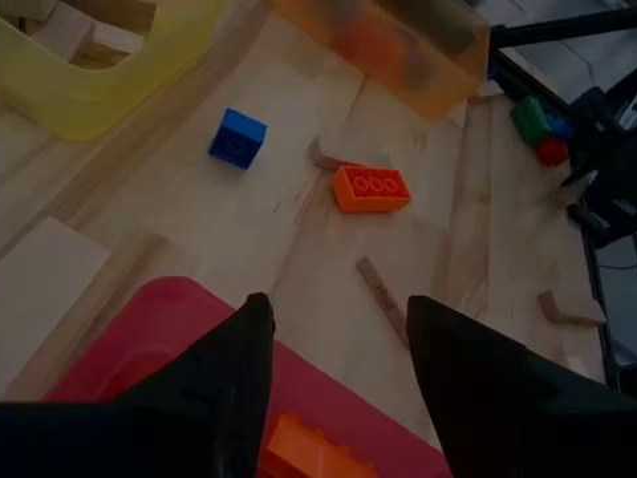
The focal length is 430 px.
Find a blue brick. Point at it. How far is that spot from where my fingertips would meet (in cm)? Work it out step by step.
Where the fingertips would meet: pixel (345, 317), depth ≈ 11.0 cm
Blue brick: pixel (236, 140), depth ≈ 30.4 cm
Forward = object depth − fingertip depth = 30.4 − 11.0 = 19.4 cm
Right of the fingertips ≈ -5.9 cm
Down from the fingertips ≈ -9.2 cm
Straight-line distance = √(forward² + right² + down²) = √(19.4² + (-5.9)² + (-9.2)²) = 22.3 cm
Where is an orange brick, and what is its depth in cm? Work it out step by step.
Pixel: (372, 189)
Edges: (371, 167), (371, 213)
Size in pixels = 213 − 167 = 46 px
Physical size ≈ 4.0 cm
Distance from the camera = focal length × physical size / size in pixels = 430 × 4.0 / 46 = 37.4 cm
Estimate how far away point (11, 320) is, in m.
0.207
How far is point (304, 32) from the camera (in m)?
0.465
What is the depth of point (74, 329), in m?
0.218
